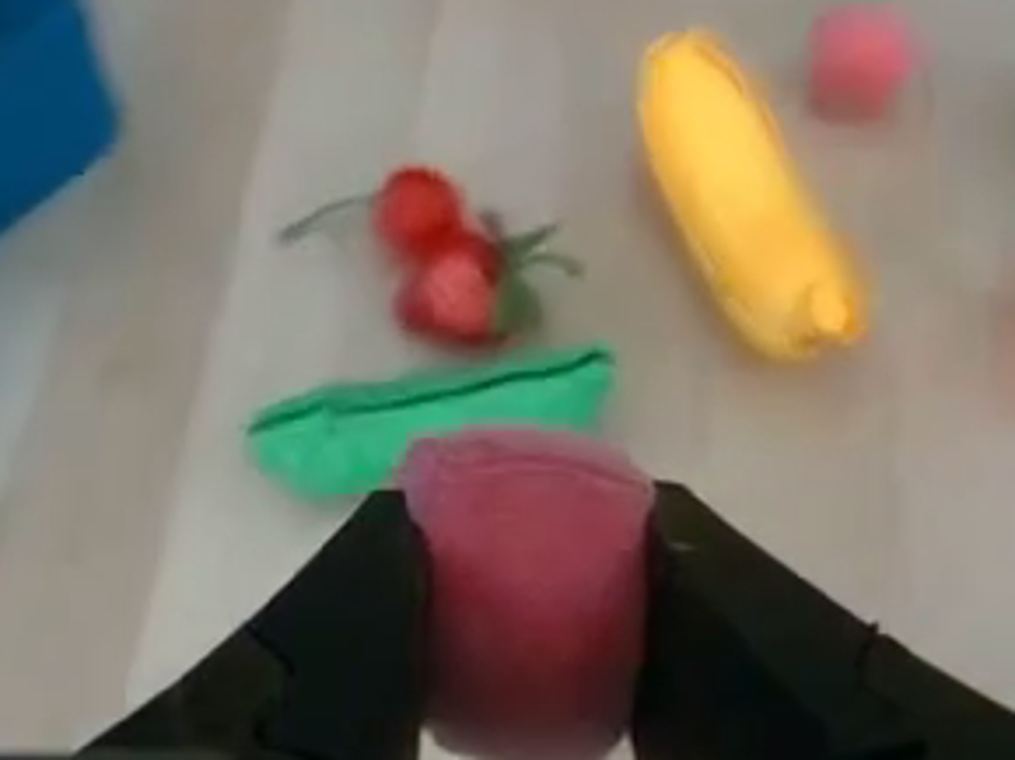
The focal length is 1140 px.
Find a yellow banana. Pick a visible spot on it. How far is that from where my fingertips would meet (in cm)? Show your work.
Where the fingertips would meet: at (521, 550), depth ~ 11.0 cm
Yellow banana: at (761, 239), depth ~ 28.0 cm
Forward = object depth - fingertip depth = 28.0 - 11.0 = 17.0 cm
Right of the fingertips ~ 7.5 cm
Down from the fingertips ~ -4.7 cm
Distance = sqrt(forward**2 + right**2 + down**2) = sqrt(17.0**2 + 7.5**2 + (-4.7)**2) = 19.2 cm
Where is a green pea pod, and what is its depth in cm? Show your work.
Pixel: (330, 439)
Edge pixels: (255, 455), (607, 398)
Apparent span = sqrt((607 - 255)**2 + (455 - 398)**2) = 357 px
Physical span ~ 8.8 cm
Depth = focal length * physical span / apparent span = 1140 * 8.8 / 357 = 28.1 cm
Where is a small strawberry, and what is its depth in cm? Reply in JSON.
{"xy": [418, 211], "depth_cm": 30.6}
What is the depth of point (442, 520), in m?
0.093
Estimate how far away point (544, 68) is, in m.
0.344
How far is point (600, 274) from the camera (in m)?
0.315
